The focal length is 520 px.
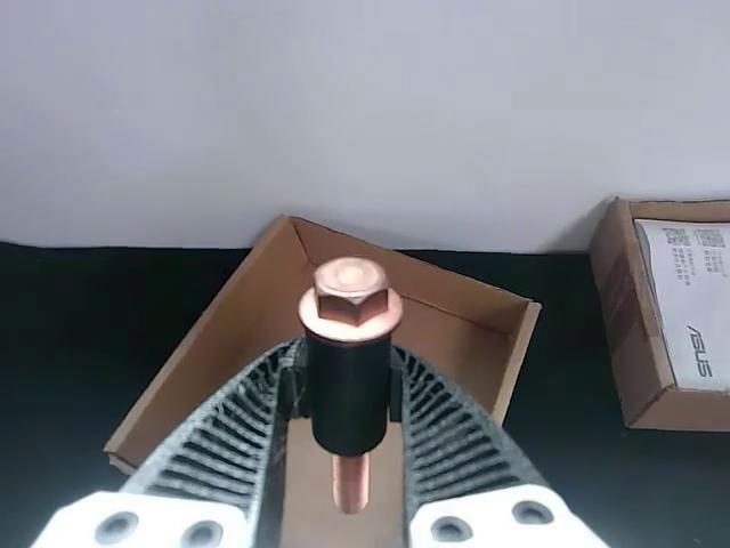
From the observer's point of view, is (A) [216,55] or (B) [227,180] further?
(B) [227,180]

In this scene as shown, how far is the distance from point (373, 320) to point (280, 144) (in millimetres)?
193

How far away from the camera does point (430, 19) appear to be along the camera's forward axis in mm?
220

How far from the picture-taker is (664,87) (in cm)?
23.9

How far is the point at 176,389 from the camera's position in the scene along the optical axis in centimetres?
25.9

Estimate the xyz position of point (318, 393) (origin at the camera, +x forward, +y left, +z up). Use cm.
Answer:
(11.9, 0.9, -2.9)

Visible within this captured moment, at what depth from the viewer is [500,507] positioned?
7.8 cm

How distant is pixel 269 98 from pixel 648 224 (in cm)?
21.4

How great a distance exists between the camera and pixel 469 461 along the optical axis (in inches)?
3.54

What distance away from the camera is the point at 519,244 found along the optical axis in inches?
13.09

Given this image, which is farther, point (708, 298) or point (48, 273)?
point (48, 273)

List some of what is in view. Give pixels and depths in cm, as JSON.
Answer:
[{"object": "black sleeve", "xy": [347, 394], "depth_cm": 11.6}, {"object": "open cardboard box", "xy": [217, 354], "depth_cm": 28.2}, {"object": "copper bolt", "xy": [353, 299], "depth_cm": 10.4}]

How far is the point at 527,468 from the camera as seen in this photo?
8.7 cm

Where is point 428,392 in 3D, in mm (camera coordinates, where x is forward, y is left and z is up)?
(108, -14, -26)

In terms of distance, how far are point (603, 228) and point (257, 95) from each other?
20.9 centimetres

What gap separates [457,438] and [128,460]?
0.20 m

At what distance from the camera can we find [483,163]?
0.28 m

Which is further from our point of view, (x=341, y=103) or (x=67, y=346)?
(x=67, y=346)
